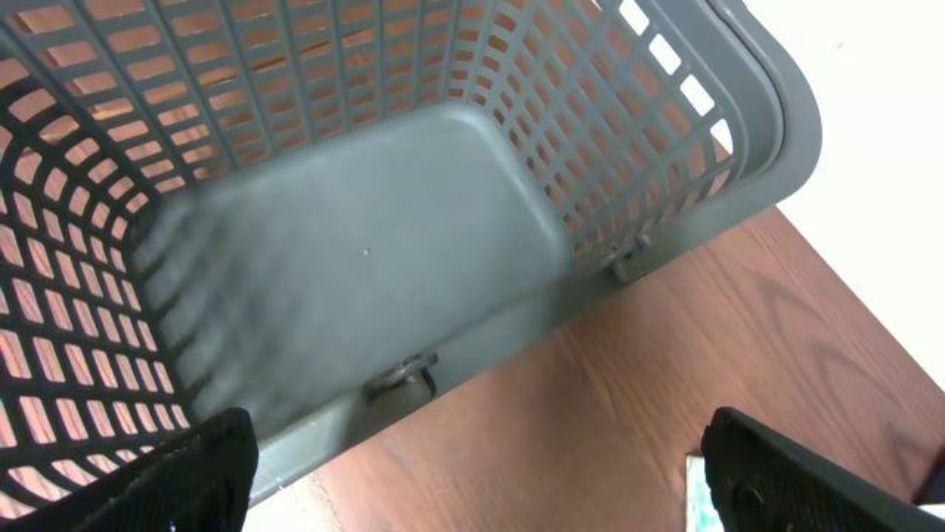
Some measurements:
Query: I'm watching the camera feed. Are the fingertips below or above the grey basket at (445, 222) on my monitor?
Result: The fingertips appear below the grey basket at (445, 222) in the shot.
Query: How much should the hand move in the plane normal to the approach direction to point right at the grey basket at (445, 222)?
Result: The gripper should go 3cm left and 10cm down.
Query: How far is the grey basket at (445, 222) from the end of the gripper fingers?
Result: Estimated at 39cm.
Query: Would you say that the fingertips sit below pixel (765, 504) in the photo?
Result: No.
